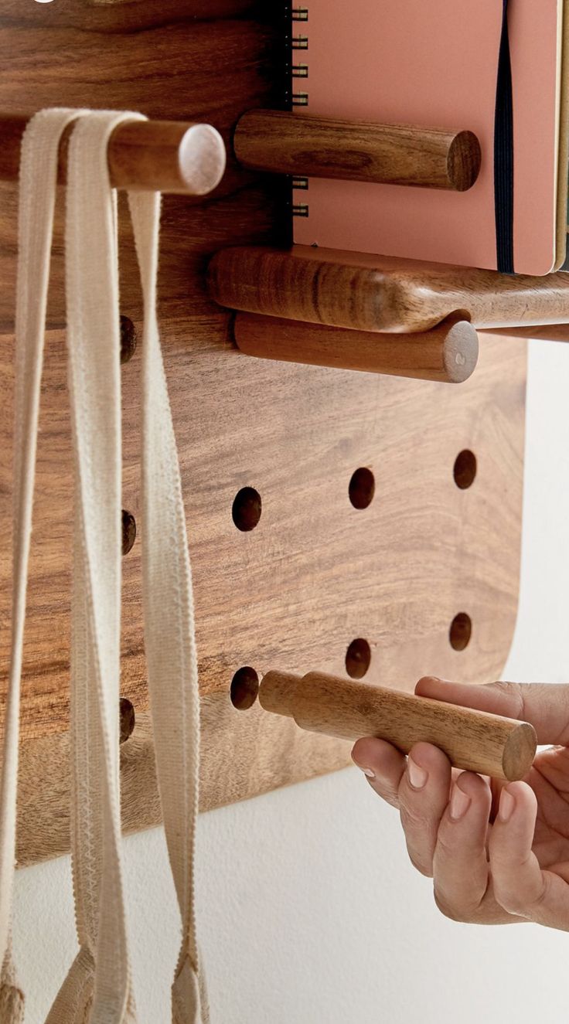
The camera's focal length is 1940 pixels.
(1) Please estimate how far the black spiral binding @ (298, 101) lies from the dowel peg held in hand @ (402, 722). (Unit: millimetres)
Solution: Around 253 mm.
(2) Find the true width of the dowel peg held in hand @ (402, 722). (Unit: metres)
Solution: Around 0.021 m.
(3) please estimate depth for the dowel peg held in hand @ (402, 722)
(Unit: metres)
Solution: Around 0.759 m.
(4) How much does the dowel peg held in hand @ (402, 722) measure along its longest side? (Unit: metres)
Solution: Around 0.110 m.
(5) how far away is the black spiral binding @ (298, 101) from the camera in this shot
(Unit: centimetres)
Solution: Around 78.6 cm.
